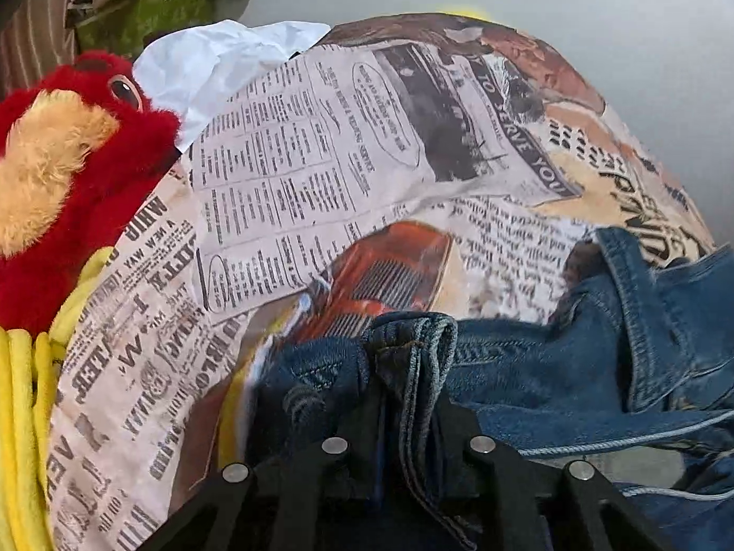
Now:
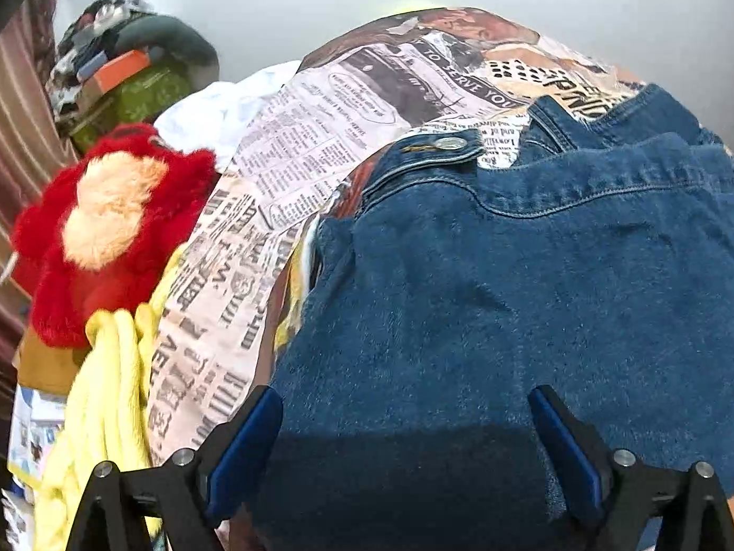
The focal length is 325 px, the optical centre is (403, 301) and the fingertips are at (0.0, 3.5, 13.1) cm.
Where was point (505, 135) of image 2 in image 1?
[553, 249]
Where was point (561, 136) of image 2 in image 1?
[632, 307]
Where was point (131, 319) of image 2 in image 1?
[27, 358]
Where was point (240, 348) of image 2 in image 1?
[149, 475]
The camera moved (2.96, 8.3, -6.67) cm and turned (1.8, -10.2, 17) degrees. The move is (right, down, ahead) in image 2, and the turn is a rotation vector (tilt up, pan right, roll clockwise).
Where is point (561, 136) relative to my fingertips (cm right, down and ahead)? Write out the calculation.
In image 1: (632, 307)
Lens distortion: large, but it has little effect on this depth
Corrected for the turn = (632, 307) rotated by (-1.8, 10.2, -17) degrees = (722, 232)
Shift in x = 722 - 561 = 161 px
Pixels from centre = 722 - 403 = 319 px
Depth = (focal length · move right - pixels from centre · move ahead) / shift = (325 · 2.96 - 319 · (-6.67)) / 161 = (962 - (-2127.73)) / 161 = 3089.73 / 161 = 19.2 cm
Right of the camera ≈ 11.4 cm
Down from the camera ≈ -11.8 cm
From the fingertips = (right, down, depth) - fingertips = (11.4, -11.8, 19.2) - (0.0, 3.5, 13.1) = (11.4, -15.3, 6.1) cm
If I closed now, would that point be between the fingertips? no
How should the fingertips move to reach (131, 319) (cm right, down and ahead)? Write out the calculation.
In image 1: (27, 358)
Lens distortion: too large to triangulate
Depth by eye ≈ 18.5 cm
Right of the camera ≈ -21.0 cm
Down from the camera ≈ 1.4 cm
From the fingertips = (right, down, depth) - fingertips = (-21.0, 1.4, 18.5) - (0.0, 3.5, 13.1) = (-21.0, -2.1, 5.4) cm
If I closed now, would that point be between the fingertips? no
